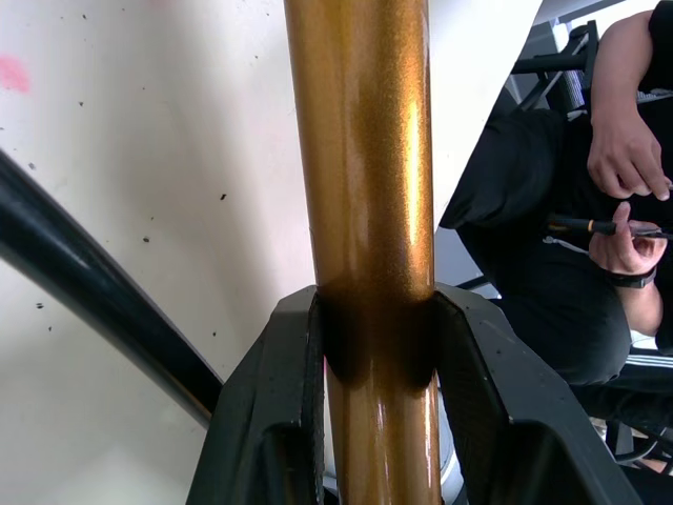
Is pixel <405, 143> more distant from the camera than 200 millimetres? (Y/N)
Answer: N
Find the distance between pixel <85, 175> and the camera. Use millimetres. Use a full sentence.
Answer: From where the picture was taken, pixel <85, 175> is about 101 millimetres away.
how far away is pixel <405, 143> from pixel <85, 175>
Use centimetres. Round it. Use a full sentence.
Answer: As the crow flies, pixel <85, 175> to pixel <405, 143> is 8 centimetres.
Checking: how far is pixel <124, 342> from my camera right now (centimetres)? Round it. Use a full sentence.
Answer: The camera is separated from pixel <124, 342> by 6 centimetres.
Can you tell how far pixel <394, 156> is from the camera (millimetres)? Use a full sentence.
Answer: Pixel <394, 156> appears at a camera distance of 78 millimetres.
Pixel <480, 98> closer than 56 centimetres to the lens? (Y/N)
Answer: Y
